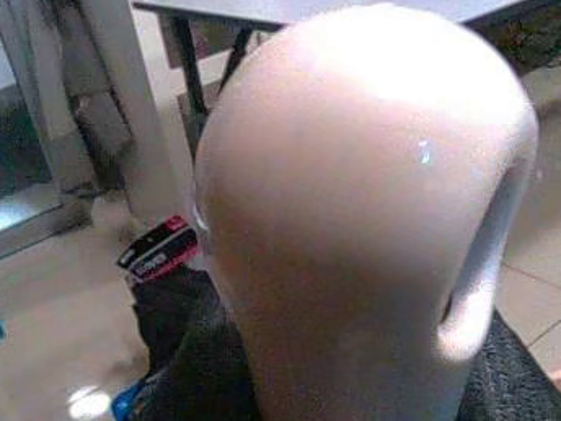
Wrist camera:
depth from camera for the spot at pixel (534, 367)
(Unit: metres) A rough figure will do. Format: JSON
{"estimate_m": 0.07}

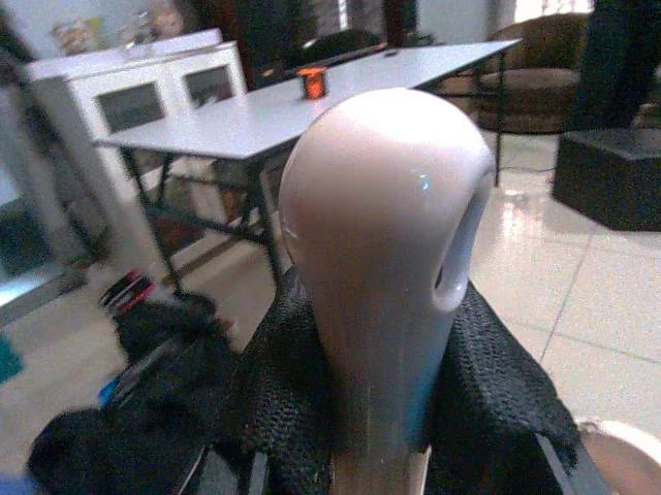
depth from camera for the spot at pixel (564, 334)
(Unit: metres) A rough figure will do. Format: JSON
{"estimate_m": 1.07}

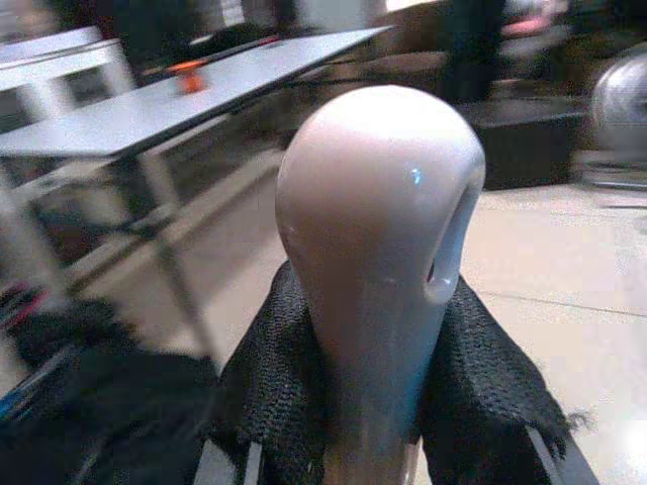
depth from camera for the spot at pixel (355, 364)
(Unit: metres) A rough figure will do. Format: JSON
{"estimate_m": 0.06}

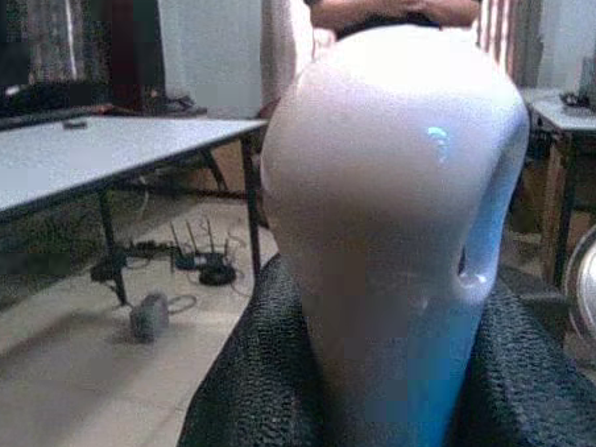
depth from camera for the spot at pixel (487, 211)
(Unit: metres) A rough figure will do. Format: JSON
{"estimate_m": 0.06}

